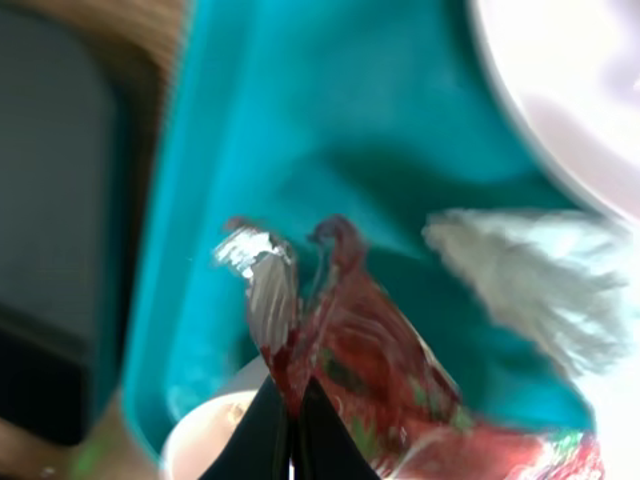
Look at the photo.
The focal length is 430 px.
1. Give me the range from the camera to the point at (588, 194). Answer in a sentence.
From where the picture was taken, the point at (588, 194) is about 11.9 centimeters away.
2. distance from camera to the point at (312, 438)? Answer in a sentence.
Measured from the camera, the point at (312, 438) is 6.5 centimeters away.
3. How far is the point at (232, 178) from where the picture was taken? Answer in a sentence.
In camera coordinates, the point at (232, 178) has a depth of 16.3 centimeters.
4. How long would a straight line from the point at (312, 438) to the point at (232, 178) be? Answer in a sentence.
The point at (312, 438) and the point at (232, 178) sit about 11.6 centimeters from each other.
5. Going by depth from the camera, is the point at (331, 83) the nearer one relative to the point at (112, 419)? Reply YES or NO.
YES
6. the camera and the point at (90, 243) less than 9 centimeters apart? Reply YES or NO.
NO
7. What's the camera's distance to the point at (232, 104)? Answer in a sentence.
The camera sees the point at (232, 104) at a depth of 15.2 centimeters.
8. Distance of the point at (232, 104) relative to the point at (90, 243)? Answer in a sentence.
A string stretched from the point at (90, 243) to the point at (232, 104) would measure 9.7 centimeters.
